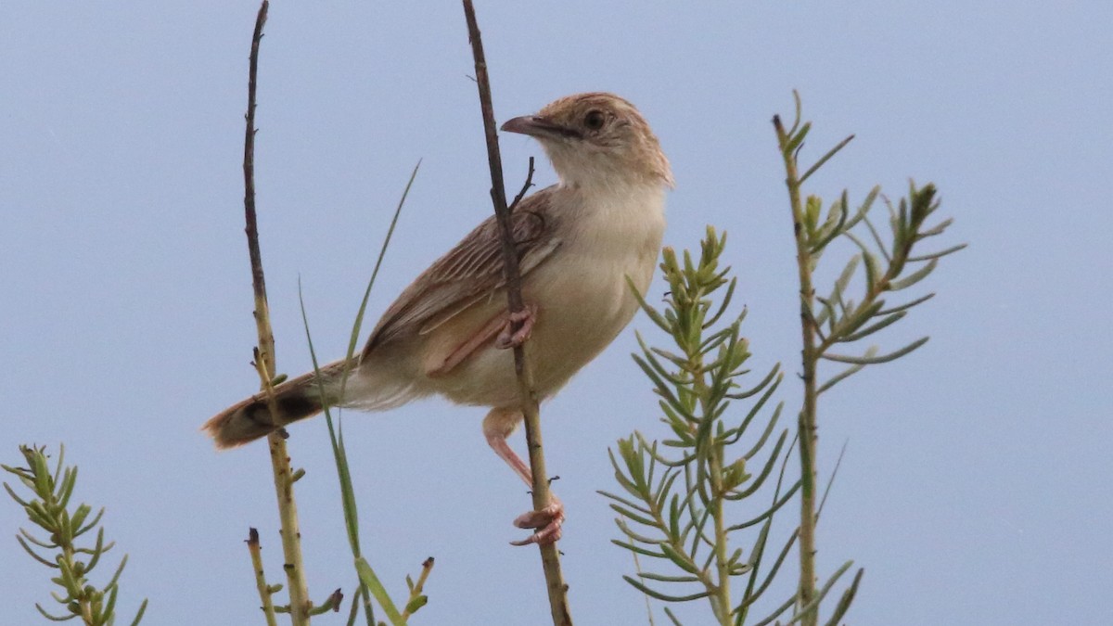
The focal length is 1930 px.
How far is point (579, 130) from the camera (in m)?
0.37
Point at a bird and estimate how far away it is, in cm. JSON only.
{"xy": [472, 293], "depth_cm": 36.1}
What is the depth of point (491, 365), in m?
0.36
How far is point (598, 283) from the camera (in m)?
0.34
